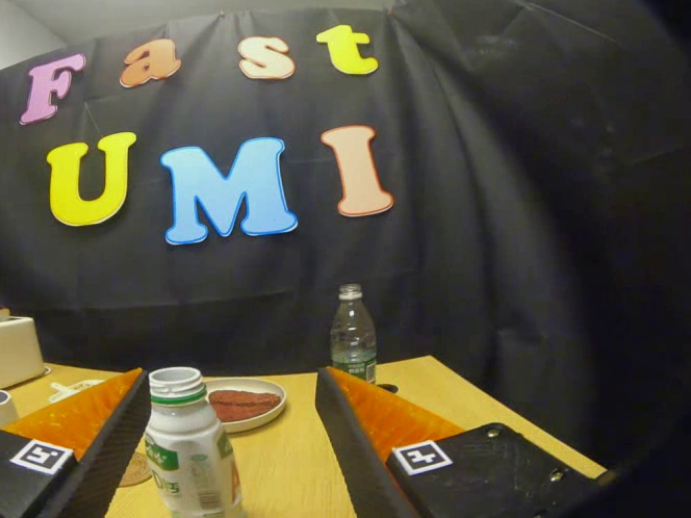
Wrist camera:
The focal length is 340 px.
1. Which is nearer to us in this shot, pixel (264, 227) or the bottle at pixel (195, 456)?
The bottle at pixel (195, 456)
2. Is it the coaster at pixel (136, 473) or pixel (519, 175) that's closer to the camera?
The coaster at pixel (136, 473)
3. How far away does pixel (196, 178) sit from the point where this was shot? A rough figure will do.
82 cm
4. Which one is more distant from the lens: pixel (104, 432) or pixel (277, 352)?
Pixel (277, 352)
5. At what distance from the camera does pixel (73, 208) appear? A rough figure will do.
75 cm
